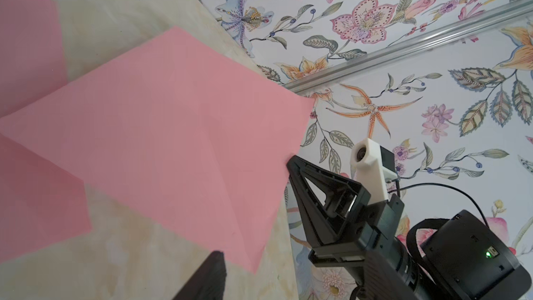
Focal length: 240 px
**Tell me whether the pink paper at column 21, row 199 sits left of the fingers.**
yes

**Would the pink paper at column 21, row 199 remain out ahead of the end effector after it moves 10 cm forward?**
no

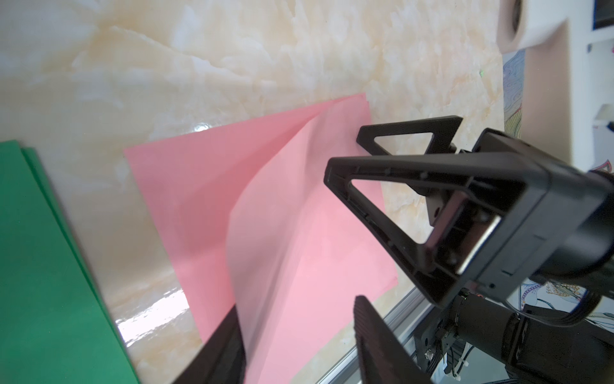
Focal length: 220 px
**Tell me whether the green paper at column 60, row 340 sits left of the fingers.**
yes

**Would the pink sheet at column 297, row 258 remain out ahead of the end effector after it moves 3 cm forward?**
yes

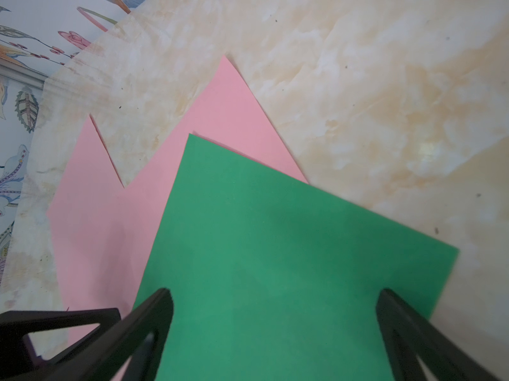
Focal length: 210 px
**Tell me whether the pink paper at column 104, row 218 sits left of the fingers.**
yes

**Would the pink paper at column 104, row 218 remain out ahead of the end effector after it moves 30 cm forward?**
no

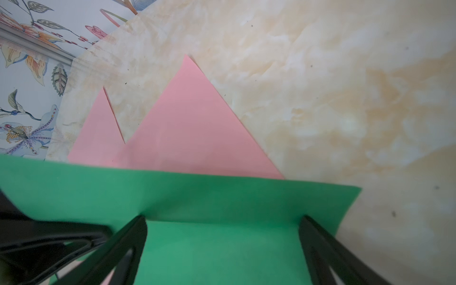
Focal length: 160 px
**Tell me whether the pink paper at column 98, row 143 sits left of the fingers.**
yes

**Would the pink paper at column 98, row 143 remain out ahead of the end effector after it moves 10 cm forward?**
yes

